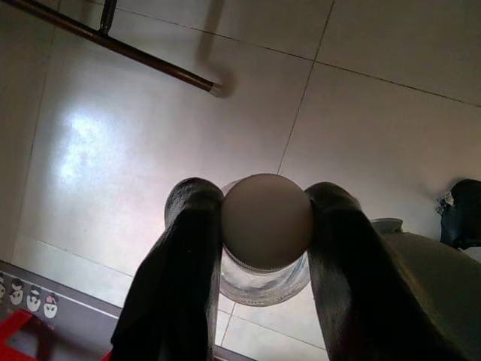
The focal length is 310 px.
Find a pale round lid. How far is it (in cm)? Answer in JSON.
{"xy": [266, 210], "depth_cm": 8.6}
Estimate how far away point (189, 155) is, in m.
0.71
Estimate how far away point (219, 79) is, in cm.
67.5
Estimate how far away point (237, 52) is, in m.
0.67
